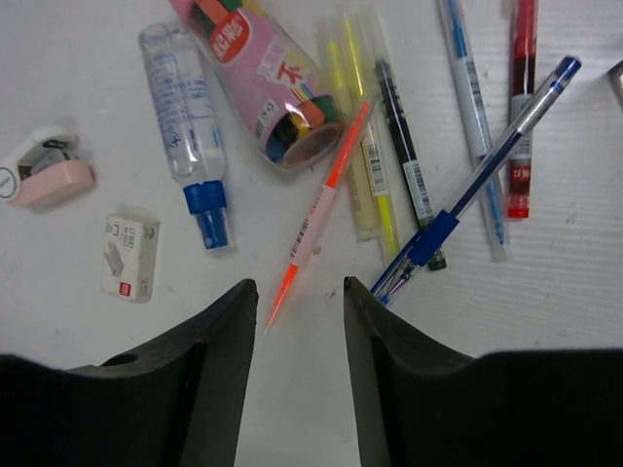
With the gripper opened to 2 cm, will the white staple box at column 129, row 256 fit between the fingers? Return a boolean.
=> false
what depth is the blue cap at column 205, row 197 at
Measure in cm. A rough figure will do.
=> 22 cm or so.
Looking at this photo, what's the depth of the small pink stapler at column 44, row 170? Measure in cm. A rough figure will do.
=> That's 25 cm.
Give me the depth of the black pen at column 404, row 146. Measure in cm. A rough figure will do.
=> I'd say 20 cm.
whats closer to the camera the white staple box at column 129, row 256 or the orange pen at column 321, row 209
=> The orange pen is in front.
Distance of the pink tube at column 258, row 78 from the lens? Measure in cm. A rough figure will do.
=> Looks like 18 cm.
